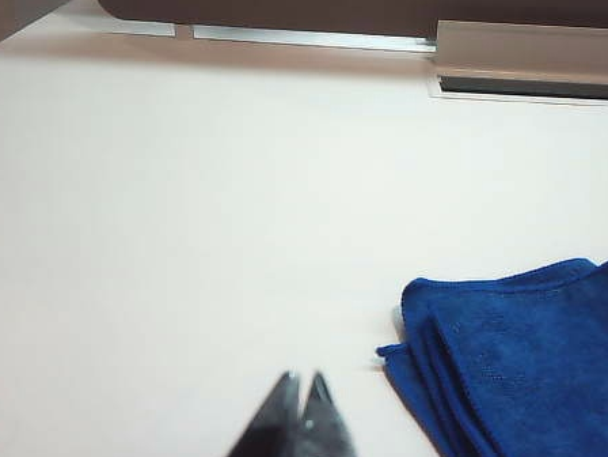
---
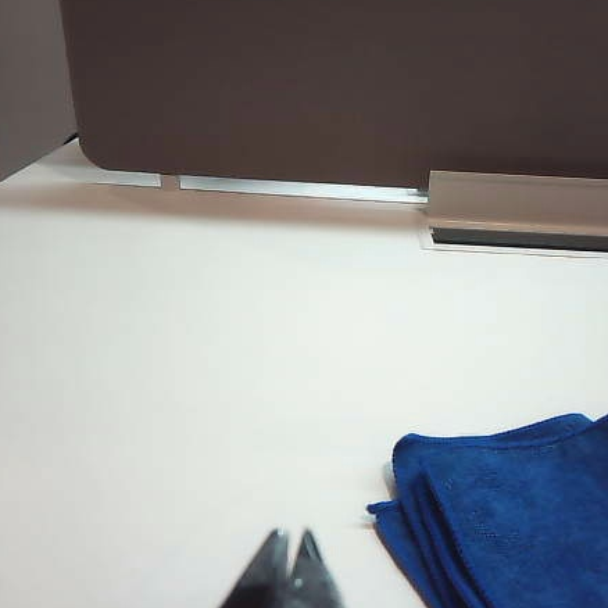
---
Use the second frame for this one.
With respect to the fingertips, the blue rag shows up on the right side of the frame.
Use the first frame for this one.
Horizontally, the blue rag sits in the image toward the right.
